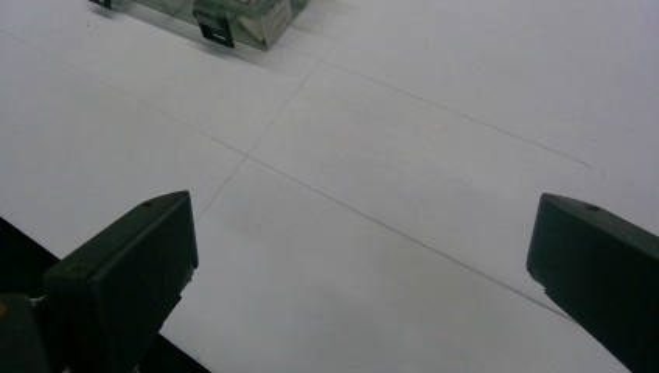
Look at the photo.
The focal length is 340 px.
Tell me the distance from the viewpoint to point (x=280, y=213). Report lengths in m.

Roughly 0.200m

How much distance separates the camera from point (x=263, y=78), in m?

Roughly 0.245m

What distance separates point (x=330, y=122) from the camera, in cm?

Roughly 22.6cm

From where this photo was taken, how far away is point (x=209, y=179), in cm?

Roughly 21.2cm

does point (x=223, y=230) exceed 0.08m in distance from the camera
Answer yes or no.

Yes

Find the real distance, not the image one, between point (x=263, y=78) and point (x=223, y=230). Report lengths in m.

Roughly 0.116m

